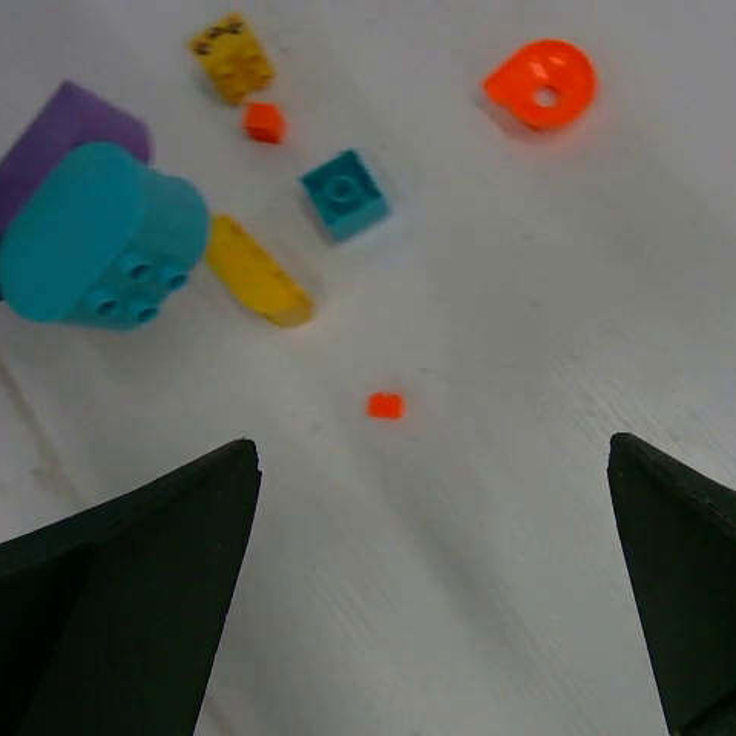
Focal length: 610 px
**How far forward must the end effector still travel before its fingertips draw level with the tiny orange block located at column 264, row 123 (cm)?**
21.4 centimeters

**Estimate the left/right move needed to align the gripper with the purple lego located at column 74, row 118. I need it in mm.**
left by 117 millimeters

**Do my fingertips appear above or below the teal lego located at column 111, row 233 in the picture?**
below

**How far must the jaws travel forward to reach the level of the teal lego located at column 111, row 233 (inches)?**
3.0 inches

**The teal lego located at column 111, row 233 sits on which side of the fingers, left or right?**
left

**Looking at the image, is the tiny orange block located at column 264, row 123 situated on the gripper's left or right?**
left

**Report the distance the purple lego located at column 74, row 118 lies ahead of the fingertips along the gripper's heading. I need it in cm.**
10.7 centimeters

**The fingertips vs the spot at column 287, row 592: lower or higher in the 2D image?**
higher

